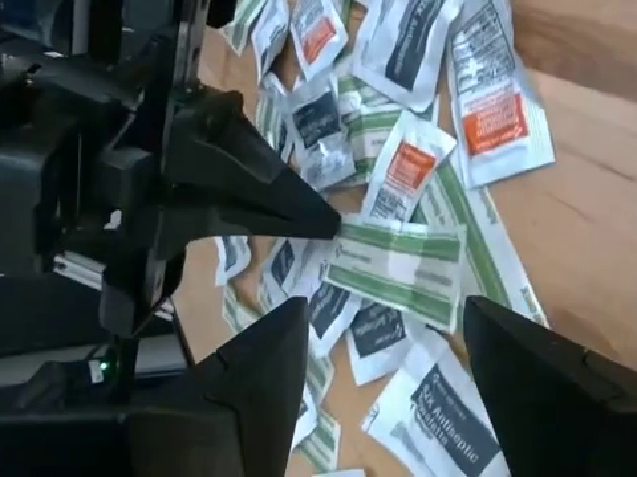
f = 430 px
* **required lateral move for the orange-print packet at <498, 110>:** right
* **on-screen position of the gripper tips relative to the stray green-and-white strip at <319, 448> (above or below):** above
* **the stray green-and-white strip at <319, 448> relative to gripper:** 1.1 inches left, 5.0 inches down and 3.0 inches forward
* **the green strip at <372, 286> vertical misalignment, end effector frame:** 1.2 inches down
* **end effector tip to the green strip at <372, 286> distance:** 3.0 inches
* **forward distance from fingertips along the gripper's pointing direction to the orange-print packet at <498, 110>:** 2.0 inches
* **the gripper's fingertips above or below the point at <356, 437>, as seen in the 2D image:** above
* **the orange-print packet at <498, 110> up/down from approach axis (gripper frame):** 1.8 inches up
